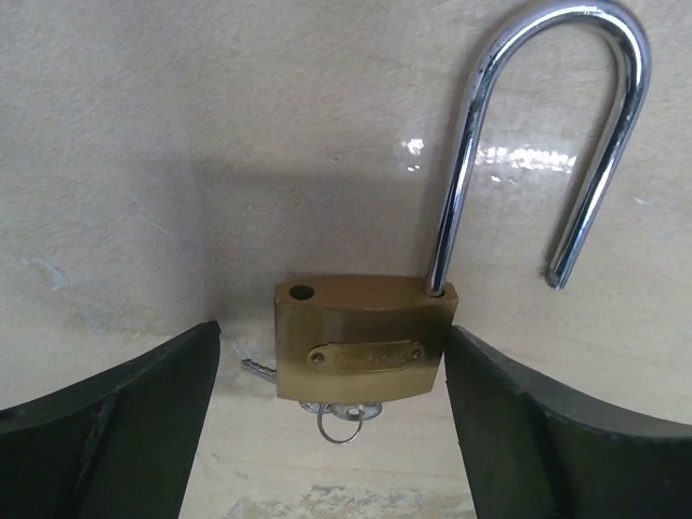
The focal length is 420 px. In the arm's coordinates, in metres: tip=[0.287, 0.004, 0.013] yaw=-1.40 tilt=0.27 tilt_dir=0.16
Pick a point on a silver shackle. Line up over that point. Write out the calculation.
Silver shackle: pixel (619, 26)
Where the gripper would land: (329, 332)
Offset right in the picture ~ 0.069 m
Offset up in the picture ~ 0.095 m
Picture right, in the arm's axes = (cos(yaw), sin(yaw)) = (cos(-1.40), sin(-1.40)) = (0.170, -0.985)
Picture up, in the arm's axes = (-sin(yaw), cos(yaw)) = (0.985, 0.170)
Move = offset right * picture right + offset up * picture up = 0.069 * (0.170, -0.985) + 0.095 * (0.985, 0.170) = (0.105, -0.052) m
New position = tip + move = (0.287, 0.004) + (0.105, -0.052) = (0.392, -0.048) m
Distance to move = sqrt(0.105**2 + (-0.052)**2) = 0.117 m
Lined up before moving (within 0.02 m)? 0.117 >= 0.02, so no
